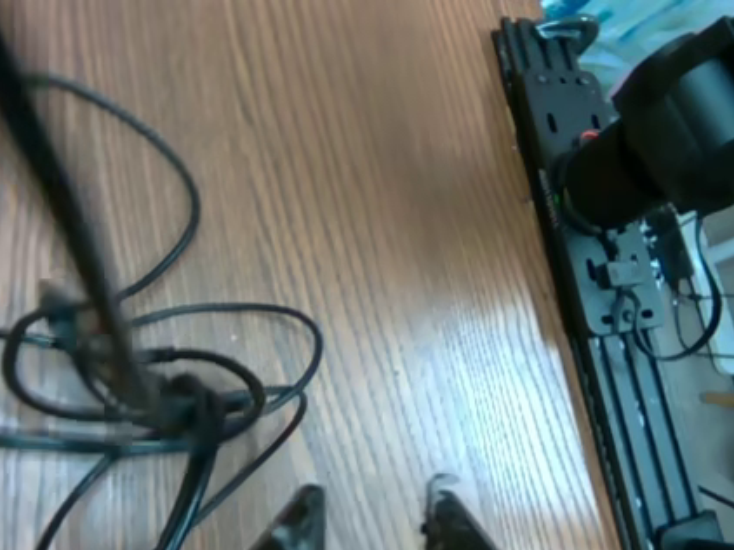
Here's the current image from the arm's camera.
Relative to the gripper, how far over to the left or right is the black rail seen at (592, 348)?
[A] left: 0.140 m [B] right: 0.140 m
[B]
Relative to the gripper, how far over to the left or right is the knot seen at (190, 411)?
[A] left: 0.104 m [B] right: 0.104 m
[A]
What's the distance to the knot seen at (190, 411) from the camera position?
[A] 0.575 m [B] 0.304 m [C] 0.161 m [D] 1.088 m
[B]
If the gripper moves 0.13 m in the direction it points, is it still short of the black rail seen at (592, 348), or not?
[A] Yes [B] No
[A]
